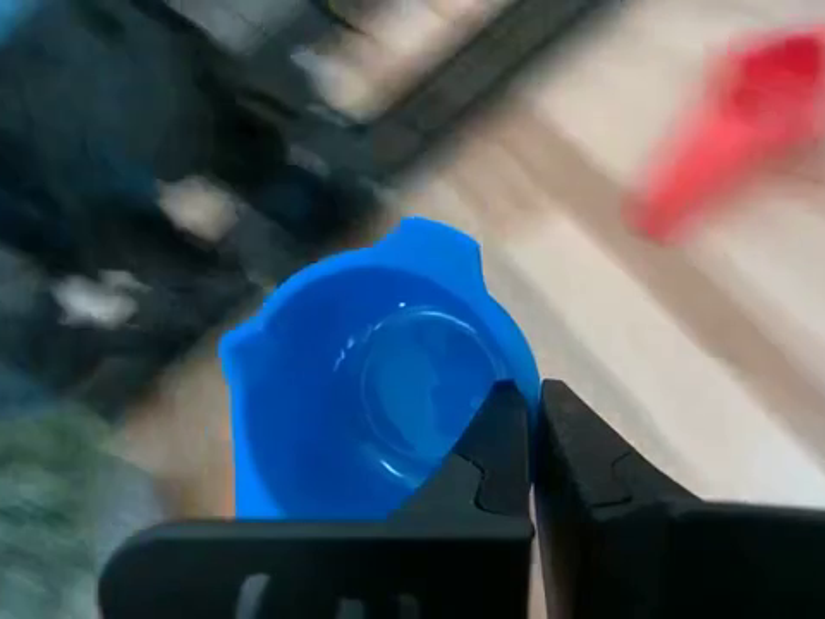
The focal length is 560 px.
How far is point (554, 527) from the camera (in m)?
0.076
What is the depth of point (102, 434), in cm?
33.6
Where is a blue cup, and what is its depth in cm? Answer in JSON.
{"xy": [370, 358], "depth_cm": 13.5}
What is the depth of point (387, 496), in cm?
12.7
